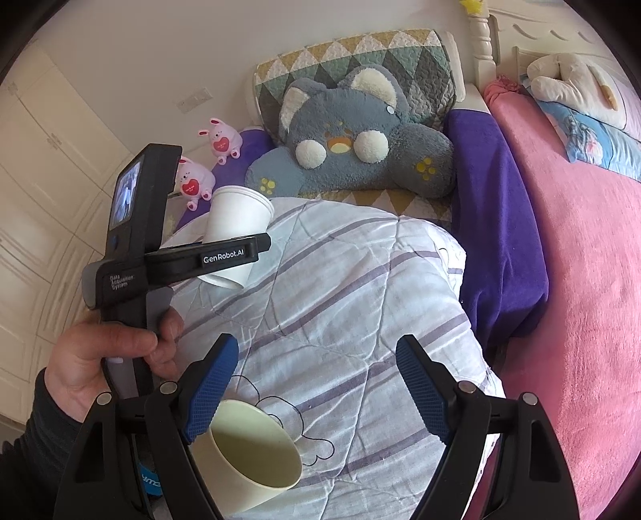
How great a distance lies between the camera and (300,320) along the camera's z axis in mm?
210

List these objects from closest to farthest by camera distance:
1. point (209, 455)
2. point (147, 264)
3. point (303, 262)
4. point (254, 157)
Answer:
point (209, 455), point (147, 264), point (303, 262), point (254, 157)

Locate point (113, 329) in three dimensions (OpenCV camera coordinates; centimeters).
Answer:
(-12.6, 3.4, 11.3)

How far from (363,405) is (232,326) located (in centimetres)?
14.6

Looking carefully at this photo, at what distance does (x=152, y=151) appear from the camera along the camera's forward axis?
12.8 cm

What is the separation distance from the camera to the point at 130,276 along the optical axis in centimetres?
11.7

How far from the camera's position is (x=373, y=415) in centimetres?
15.3

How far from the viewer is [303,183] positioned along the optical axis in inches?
29.08

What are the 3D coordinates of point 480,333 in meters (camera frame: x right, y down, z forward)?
(0.296, 0.107, 0.366)

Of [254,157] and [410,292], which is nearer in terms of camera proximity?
[410,292]

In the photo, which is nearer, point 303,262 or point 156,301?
point 156,301

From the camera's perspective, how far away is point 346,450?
0.146 m

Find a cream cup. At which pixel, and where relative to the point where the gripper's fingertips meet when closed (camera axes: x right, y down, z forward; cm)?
(252, 456), offset (-4.9, 10.2, 1.7)

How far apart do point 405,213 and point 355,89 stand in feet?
1.250

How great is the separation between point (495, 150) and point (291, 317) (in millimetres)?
546

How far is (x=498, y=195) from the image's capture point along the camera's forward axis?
0.334 metres

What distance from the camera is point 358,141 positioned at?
58.4cm

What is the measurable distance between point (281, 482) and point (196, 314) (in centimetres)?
20.5
